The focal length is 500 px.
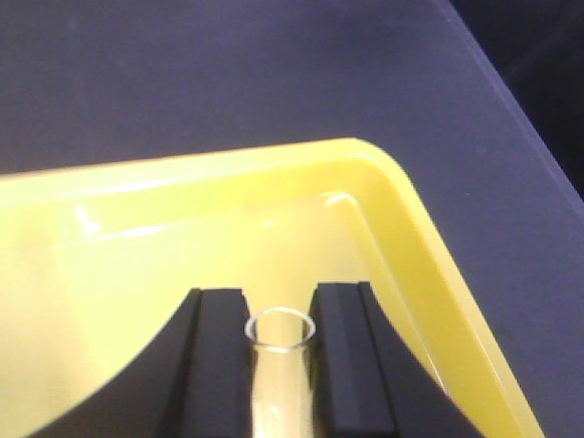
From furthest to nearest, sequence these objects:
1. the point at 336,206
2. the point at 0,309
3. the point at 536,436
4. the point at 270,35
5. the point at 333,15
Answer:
the point at 333,15 → the point at 270,35 → the point at 336,206 → the point at 536,436 → the point at 0,309

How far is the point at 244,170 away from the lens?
0.880 feet

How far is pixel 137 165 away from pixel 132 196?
1.5cm

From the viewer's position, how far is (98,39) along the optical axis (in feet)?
0.99

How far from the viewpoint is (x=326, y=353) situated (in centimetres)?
8.9

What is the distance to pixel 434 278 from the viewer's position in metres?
0.30

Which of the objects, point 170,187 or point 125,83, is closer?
point 170,187

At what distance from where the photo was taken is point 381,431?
72 millimetres

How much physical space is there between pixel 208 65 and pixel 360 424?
0.30 m

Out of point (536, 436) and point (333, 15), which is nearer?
point (536, 436)

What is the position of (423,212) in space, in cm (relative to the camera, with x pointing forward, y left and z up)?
(31.4, -8.2, 0.4)

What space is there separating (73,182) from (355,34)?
292 millimetres

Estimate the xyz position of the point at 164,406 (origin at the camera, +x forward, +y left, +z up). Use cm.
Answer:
(7.1, 1.8, -2.6)

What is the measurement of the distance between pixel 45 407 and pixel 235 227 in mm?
127

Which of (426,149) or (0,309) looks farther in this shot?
(426,149)

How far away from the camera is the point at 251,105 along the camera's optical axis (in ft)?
1.09

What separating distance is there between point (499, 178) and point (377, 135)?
0.390 feet

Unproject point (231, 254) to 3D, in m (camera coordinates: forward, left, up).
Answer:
(0.277, 0.034, -0.020)

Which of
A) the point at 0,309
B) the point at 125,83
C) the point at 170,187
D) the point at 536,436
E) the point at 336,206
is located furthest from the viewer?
the point at 336,206

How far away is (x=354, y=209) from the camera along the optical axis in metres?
0.33

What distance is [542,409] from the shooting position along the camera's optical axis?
12.82 inches

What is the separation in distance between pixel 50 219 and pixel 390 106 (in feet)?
0.90

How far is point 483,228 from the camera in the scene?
381 mm
